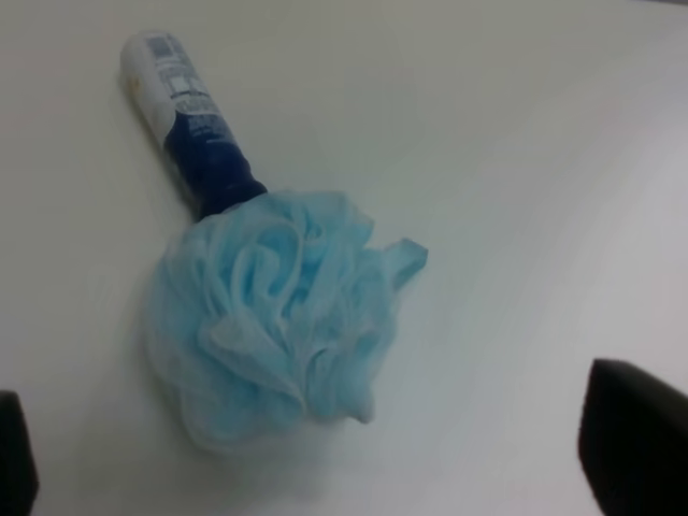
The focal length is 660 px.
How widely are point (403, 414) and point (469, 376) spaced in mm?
48

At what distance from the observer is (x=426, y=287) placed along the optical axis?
43.8 centimetres

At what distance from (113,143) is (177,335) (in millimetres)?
231

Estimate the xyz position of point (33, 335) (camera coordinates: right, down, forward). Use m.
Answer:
(-0.197, 0.040, 0.414)

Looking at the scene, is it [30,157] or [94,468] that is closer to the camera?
[94,468]

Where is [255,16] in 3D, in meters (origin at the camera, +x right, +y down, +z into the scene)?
(-0.083, -0.224, 0.583)

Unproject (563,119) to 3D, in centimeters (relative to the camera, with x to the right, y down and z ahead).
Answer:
(16.8, -12.0, 52.3)

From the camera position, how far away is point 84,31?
1.866ft

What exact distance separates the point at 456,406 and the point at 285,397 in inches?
4.59

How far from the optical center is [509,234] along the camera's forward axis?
46.2 cm

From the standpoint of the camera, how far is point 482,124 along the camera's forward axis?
0.520 m

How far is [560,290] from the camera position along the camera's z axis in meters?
0.439

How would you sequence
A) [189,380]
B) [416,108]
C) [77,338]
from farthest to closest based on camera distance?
[416,108], [77,338], [189,380]

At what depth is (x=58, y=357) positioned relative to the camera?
40.7 cm

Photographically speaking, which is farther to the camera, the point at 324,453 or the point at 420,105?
the point at 420,105

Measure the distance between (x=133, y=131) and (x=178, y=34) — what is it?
11.4 centimetres

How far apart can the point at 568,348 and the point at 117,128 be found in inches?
14.36

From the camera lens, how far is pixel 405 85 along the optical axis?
541mm

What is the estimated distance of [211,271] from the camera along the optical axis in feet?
1.069

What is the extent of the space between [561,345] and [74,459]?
0.297 meters

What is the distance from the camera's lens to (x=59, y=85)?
1.750ft

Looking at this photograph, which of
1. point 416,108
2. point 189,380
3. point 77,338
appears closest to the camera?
point 189,380

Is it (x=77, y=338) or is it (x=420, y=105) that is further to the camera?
(x=420, y=105)
